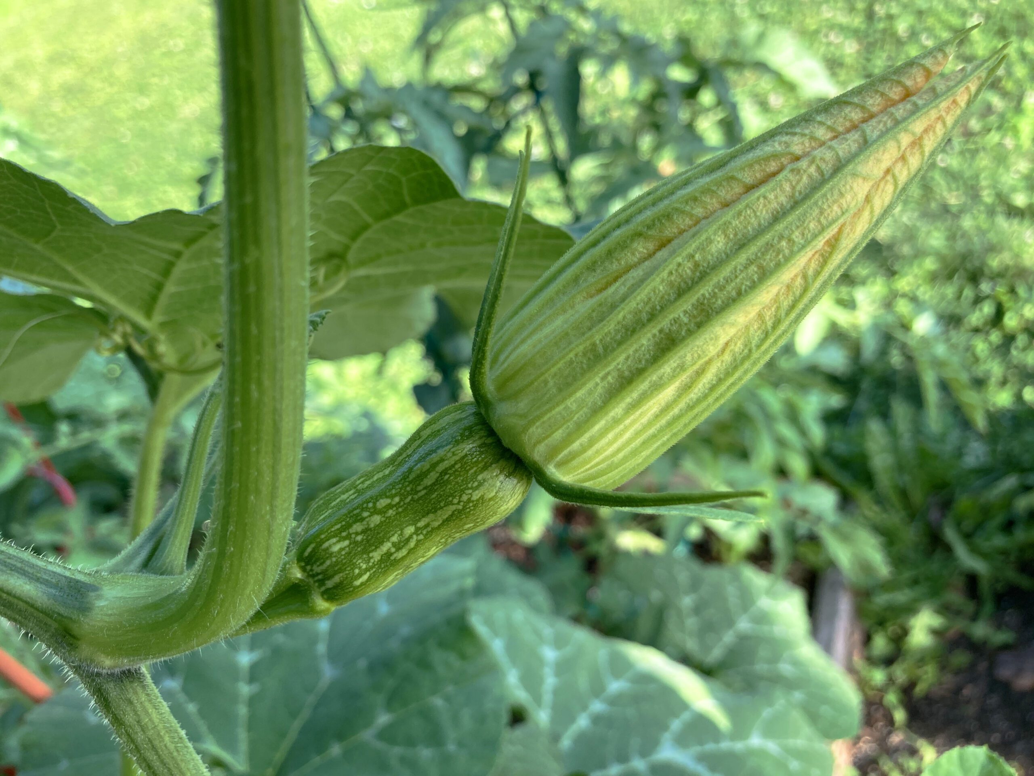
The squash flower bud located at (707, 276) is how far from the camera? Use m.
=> 0.195
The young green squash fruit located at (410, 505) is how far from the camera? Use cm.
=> 20.7
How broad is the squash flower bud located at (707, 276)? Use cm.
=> 3.2
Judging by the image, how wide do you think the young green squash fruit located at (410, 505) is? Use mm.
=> 18
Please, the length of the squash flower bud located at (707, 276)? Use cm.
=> 9.9
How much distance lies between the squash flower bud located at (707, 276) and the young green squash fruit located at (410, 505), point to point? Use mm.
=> 61
